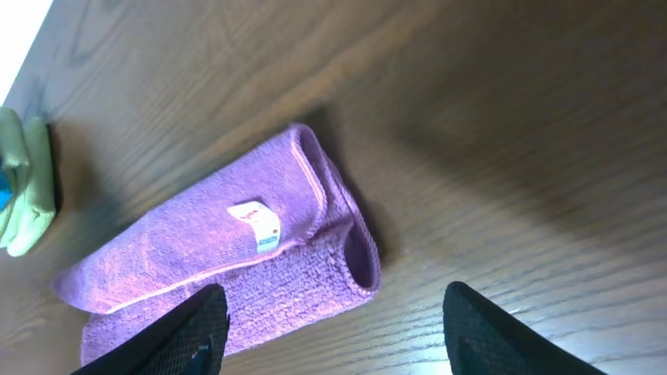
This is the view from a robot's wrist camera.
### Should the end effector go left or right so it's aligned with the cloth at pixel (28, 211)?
left

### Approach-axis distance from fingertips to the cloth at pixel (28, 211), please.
0.261 m

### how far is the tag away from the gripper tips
0.111 m

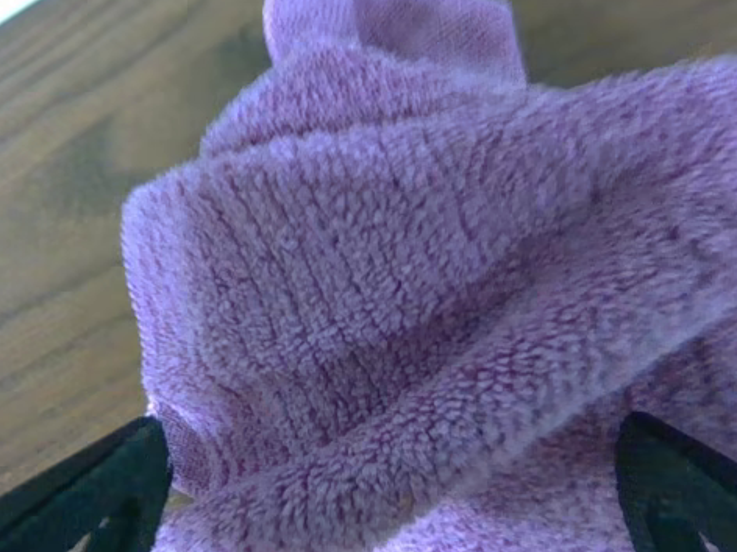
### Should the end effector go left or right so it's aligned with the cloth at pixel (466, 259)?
right

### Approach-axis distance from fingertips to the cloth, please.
0.018 m

